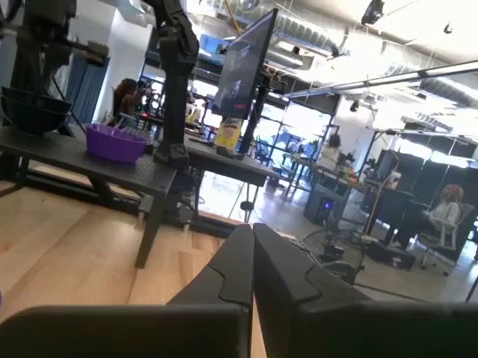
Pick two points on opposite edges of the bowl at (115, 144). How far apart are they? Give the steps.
Actual size ~ 10.2 cm
Edge pixels: (86, 136), (142, 152)
Size in the image = sqrt((142 - 86)**2 + (152 - 136)**2) = 58 px
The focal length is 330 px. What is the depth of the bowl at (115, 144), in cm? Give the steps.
Depth = focal length * actual size / size in the image = 330 * 10.2 / 58 = 58.0 cm
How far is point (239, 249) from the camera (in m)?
0.083
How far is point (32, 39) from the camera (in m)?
0.476
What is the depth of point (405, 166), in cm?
385.7
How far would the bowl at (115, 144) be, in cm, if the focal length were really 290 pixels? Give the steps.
Depth = focal length * actual size / size in the image = 290 * 10.2 / 58 = 51.0 cm
